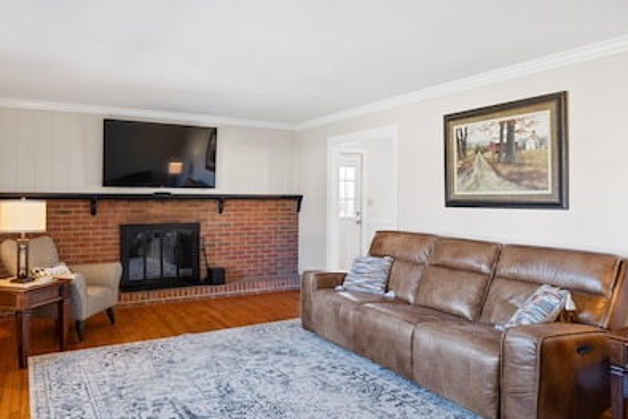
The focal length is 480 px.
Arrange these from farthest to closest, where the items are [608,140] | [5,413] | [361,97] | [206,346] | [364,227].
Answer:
[364,227] → [361,97] → [206,346] → [608,140] → [5,413]

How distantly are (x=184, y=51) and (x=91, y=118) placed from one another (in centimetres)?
272

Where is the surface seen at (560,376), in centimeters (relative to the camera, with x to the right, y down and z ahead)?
(129, 88, 262)

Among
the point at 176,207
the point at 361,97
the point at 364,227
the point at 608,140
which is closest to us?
the point at 608,140

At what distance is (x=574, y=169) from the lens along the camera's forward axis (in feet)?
11.7

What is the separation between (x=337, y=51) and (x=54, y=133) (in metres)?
3.70

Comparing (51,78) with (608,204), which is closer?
(608,204)

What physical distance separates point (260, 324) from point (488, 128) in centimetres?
286

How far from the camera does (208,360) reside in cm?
377

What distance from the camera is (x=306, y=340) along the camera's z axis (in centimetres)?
435

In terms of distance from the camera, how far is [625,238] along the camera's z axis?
10.8 feet

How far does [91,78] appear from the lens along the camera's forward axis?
13.9 ft

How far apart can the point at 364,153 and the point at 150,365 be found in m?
4.86

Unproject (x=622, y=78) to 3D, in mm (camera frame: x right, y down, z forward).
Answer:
(2070, -886, 3271)

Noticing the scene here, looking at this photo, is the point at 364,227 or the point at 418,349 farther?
the point at 364,227

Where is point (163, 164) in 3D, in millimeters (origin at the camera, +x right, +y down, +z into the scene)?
(-1919, -573, 5955)

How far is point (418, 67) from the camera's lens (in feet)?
12.9

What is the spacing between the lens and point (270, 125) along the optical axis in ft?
22.3

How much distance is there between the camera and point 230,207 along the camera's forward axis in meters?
6.55

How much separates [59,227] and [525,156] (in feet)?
16.2

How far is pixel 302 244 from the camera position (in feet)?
23.0

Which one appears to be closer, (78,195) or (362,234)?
(78,195)

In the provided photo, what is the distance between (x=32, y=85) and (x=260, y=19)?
290cm
